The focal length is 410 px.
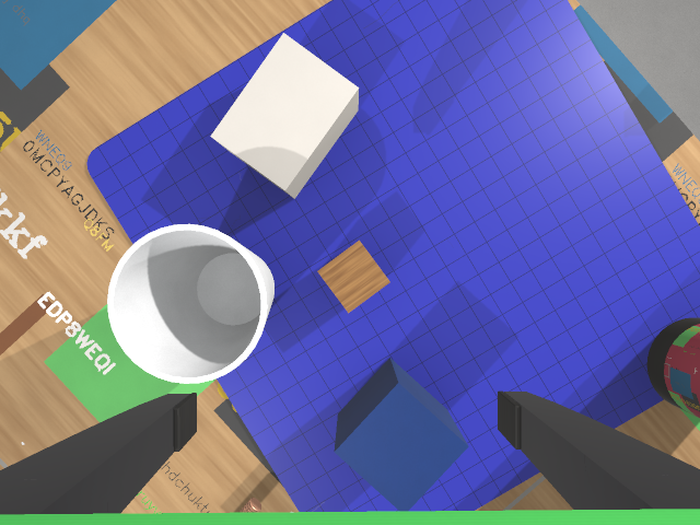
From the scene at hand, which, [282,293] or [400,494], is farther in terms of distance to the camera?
[282,293]

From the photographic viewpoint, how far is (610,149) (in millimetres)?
268

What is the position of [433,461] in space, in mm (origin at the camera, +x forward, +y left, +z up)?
(223, -46, -108)

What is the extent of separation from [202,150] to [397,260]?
14.9cm

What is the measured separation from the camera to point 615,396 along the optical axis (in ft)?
0.896

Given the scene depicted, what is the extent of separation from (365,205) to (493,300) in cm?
10.6

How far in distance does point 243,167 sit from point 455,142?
14.1cm

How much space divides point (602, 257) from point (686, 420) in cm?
12.5

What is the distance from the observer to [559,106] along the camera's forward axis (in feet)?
0.877

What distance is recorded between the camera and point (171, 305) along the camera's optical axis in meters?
0.239

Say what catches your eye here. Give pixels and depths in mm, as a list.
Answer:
- block (353, 276): 241 mm
- cup (189, 303): 258 mm

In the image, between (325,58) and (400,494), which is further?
(325,58)

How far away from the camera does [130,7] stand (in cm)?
27.0

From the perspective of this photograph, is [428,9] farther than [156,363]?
Yes

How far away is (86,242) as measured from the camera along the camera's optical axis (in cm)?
27.5

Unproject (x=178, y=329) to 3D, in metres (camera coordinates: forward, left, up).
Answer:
(0.235, 0.099, -0.039)

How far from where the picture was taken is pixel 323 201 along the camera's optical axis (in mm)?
271

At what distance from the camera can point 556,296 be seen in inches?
10.68
